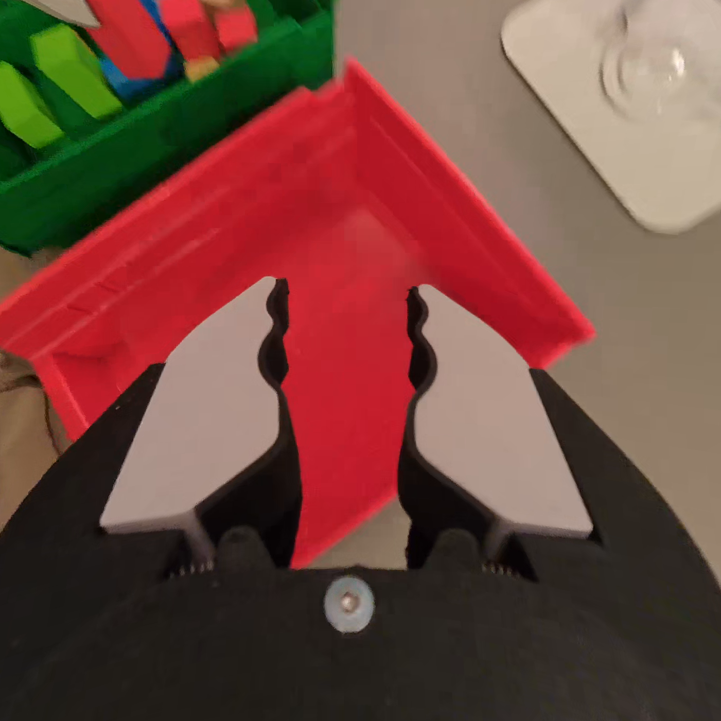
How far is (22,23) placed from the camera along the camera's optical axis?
31.8cm

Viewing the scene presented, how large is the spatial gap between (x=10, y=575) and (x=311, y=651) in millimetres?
42

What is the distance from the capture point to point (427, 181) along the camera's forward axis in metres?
0.251

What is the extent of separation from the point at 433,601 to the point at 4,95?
484mm

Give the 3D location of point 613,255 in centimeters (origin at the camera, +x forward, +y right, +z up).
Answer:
(32.0, 19.5, 8.4)

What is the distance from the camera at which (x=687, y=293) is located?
31.5cm

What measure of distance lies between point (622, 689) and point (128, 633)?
0.053 meters

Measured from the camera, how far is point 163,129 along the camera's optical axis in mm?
260

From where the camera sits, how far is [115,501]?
2.57 inches

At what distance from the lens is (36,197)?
260 mm

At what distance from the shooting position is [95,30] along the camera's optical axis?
9.73 inches

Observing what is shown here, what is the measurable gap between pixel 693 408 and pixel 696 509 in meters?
0.068

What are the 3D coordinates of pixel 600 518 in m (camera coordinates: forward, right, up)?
(0.067, 0.036, -0.023)

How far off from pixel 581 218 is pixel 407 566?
29.3 cm

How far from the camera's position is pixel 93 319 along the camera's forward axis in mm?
285

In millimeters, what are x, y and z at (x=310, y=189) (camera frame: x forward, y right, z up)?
(308, -39, 135)

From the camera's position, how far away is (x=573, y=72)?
1.076 ft

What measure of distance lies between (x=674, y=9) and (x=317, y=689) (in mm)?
507
